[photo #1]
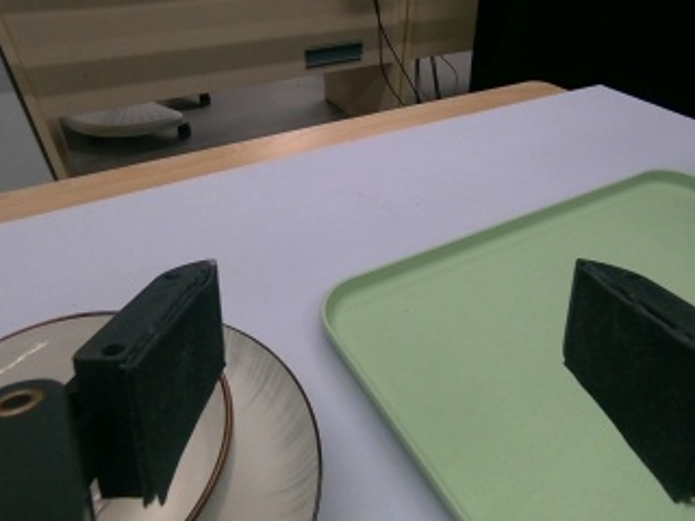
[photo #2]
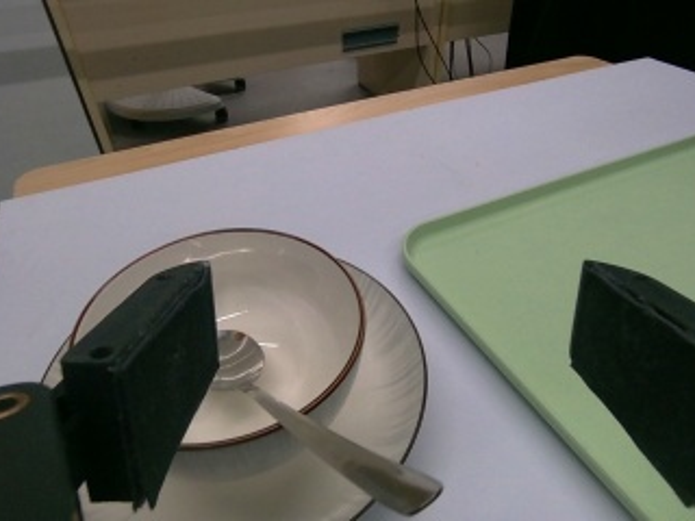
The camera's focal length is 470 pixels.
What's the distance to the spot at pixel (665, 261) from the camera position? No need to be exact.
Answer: around 321 millimetres
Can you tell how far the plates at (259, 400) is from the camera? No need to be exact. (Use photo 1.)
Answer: around 228 millimetres
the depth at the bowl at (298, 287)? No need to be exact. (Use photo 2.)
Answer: around 227 millimetres
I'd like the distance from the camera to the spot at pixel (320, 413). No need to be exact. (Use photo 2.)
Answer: around 166 millimetres
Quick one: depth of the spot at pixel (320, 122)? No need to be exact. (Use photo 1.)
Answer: around 1897 millimetres
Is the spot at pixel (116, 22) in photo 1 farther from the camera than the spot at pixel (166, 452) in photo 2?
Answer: yes
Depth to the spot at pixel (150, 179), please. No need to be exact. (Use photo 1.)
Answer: around 460 millimetres
